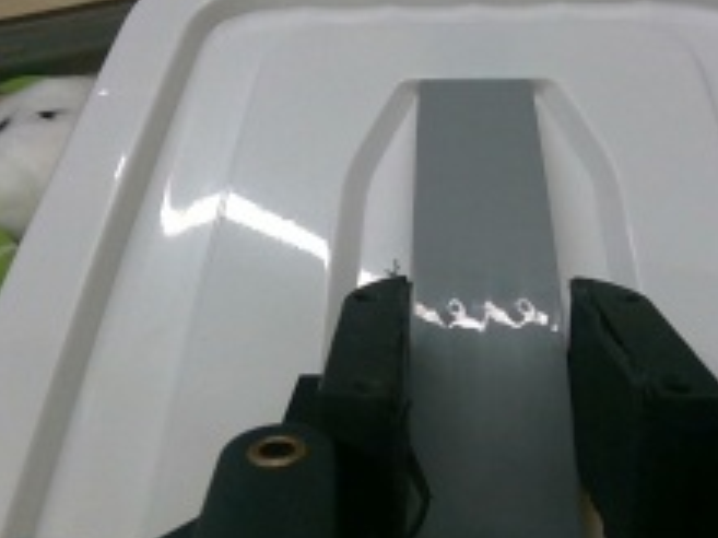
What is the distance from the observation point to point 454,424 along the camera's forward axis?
0.327 ft

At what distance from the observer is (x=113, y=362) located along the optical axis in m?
0.160

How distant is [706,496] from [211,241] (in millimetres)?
133

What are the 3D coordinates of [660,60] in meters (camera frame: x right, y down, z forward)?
(0.085, -0.059, 0.195)

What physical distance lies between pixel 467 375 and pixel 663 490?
0.039 metres

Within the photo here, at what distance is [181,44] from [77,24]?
0.419 ft

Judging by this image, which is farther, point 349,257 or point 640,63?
point 640,63

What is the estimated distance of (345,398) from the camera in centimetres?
7.4

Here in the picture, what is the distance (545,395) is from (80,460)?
3.49 inches

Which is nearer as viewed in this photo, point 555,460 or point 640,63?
point 555,460

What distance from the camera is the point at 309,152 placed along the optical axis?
19.3 centimetres

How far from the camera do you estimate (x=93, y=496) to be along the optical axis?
0.428 feet

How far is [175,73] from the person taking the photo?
0.209 meters

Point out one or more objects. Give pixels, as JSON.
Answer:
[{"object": "grey handle strip", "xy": [480, 205]}]

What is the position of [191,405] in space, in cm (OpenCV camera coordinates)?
(-3.4, 2.8, 14.8)

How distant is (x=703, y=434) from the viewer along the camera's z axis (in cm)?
7.0

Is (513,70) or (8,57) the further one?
(8,57)

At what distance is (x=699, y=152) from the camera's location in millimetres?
175
